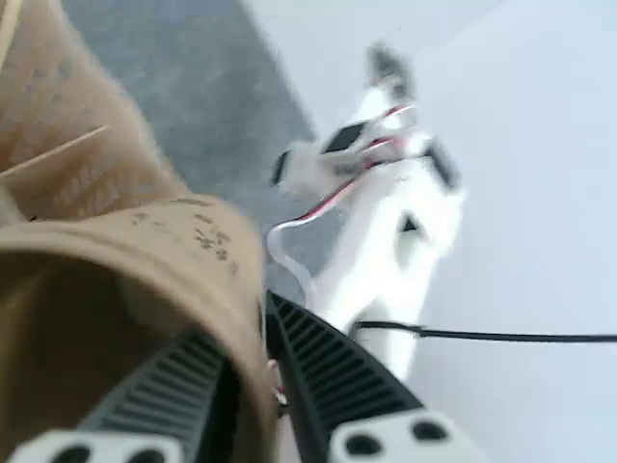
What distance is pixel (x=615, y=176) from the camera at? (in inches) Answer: 25.4in
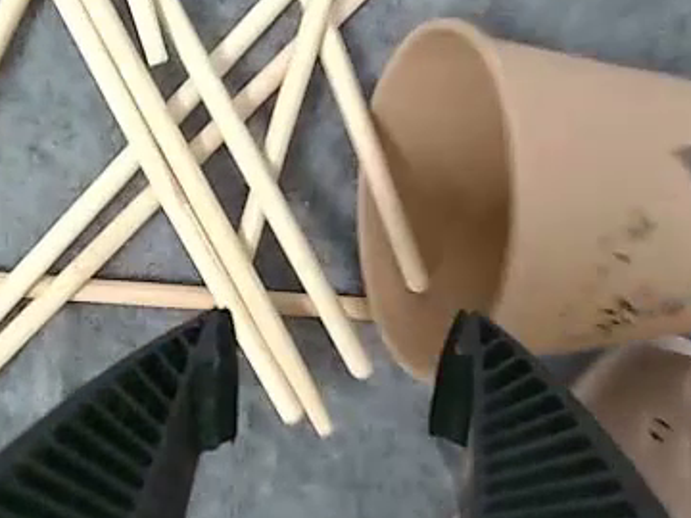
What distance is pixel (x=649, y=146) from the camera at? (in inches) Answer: 6.7in
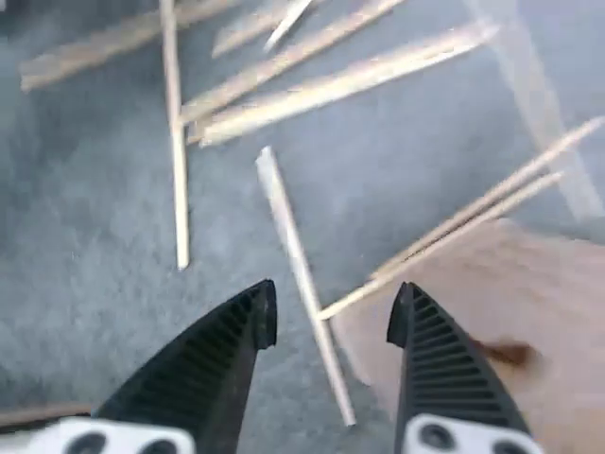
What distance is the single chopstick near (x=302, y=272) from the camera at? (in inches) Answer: 10.9in
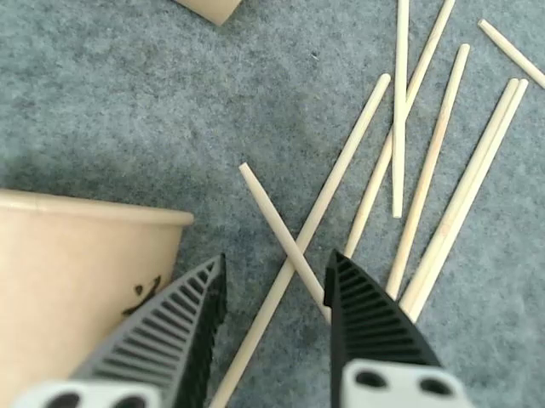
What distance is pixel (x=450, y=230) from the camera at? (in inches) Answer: 7.1in
